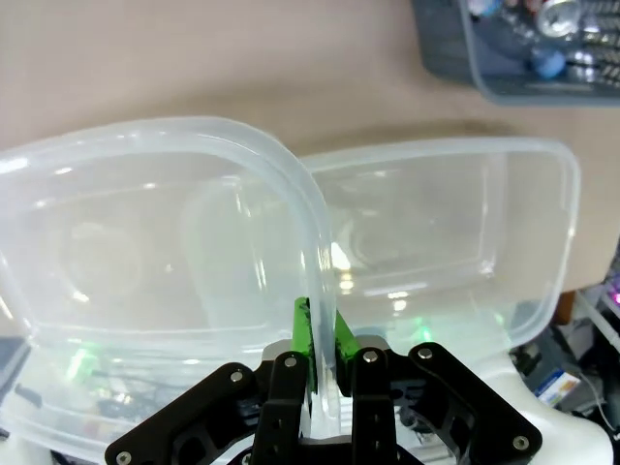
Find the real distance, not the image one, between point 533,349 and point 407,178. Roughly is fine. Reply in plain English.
It comes to 158 centimetres.
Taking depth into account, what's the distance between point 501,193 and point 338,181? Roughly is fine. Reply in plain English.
I'd say 18 centimetres.
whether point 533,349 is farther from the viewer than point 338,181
Yes.
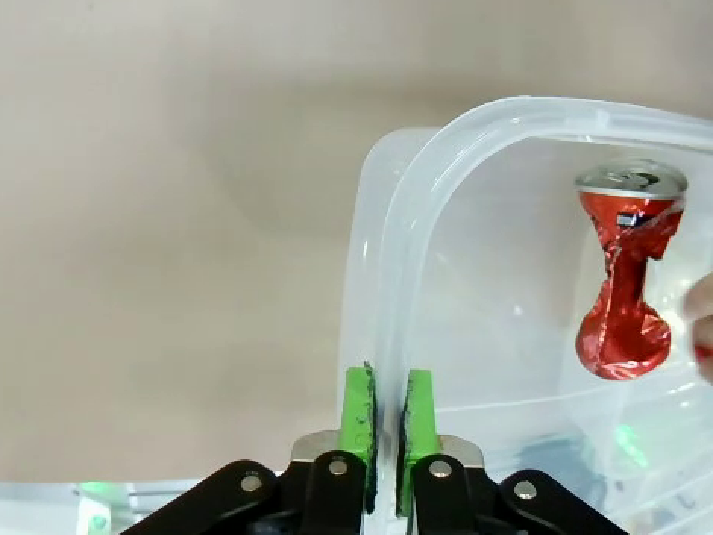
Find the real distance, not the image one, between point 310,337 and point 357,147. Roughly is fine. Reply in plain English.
It comes to 13 centimetres.
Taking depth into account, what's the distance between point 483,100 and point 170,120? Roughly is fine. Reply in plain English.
I'd say 20 centimetres.
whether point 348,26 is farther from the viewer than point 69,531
No.
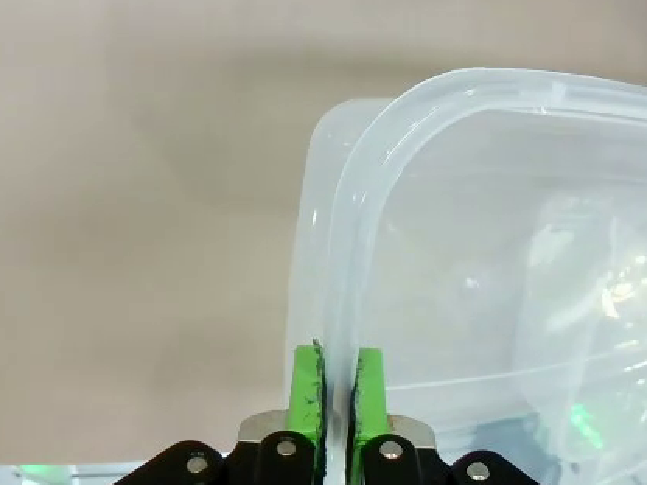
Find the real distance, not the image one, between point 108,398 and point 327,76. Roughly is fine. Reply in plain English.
It comes to 26 centimetres.
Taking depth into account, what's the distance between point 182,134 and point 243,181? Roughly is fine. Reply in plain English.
I'd say 5 centimetres.
